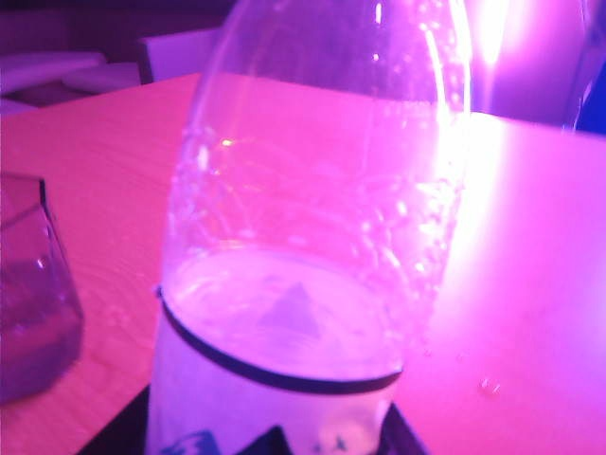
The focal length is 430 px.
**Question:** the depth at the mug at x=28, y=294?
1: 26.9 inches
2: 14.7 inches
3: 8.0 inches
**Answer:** 3: 8.0 inches

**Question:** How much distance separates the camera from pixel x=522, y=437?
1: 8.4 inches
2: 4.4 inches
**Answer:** 1: 8.4 inches

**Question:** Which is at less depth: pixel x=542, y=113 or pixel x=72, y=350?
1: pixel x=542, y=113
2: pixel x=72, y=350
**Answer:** 2: pixel x=72, y=350

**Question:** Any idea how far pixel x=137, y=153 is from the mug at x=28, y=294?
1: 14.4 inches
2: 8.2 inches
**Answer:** 1: 14.4 inches

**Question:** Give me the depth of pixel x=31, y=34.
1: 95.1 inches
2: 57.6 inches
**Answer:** 1: 95.1 inches

